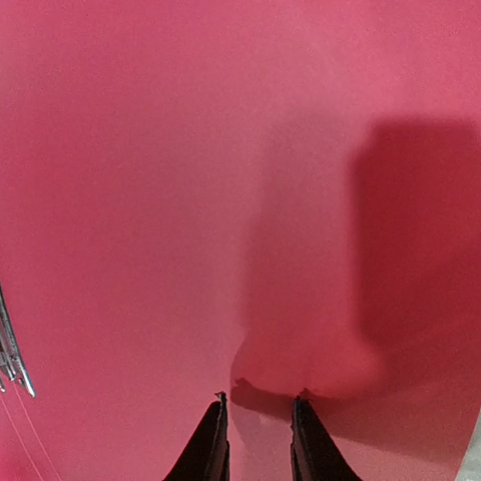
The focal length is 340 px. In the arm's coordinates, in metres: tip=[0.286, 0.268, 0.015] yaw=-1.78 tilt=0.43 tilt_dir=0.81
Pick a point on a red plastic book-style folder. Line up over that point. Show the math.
Red plastic book-style folder: at (246, 197)
Going straight down, the gripper lands at: (268, 400)
Error right in the picture ≈ -0.006 m
Error up in the picture ≈ 0.063 m
Picture right, in the arm's axes = (cos(yaw), sin(yaw)) = (cos(-1.78), sin(-1.78)) = (-0.208, -0.978)
Picture up, in the arm's axes = (-sin(yaw), cos(yaw)) = (0.978, -0.208)
Move = error right * picture right + error up * picture up = -0.006 * (-0.208, -0.978) + 0.063 * (0.978, -0.208) = (0.063, -0.007) m
Goal = tip + move = (0.286, 0.268) + (0.063, -0.007) = (0.349, 0.261) m
Length of the move = sqrt(0.063^2 + (-0.007)^2) = 0.063 m
Lined up already (within 0.02 m)? 0.063 >= 0.02, so no
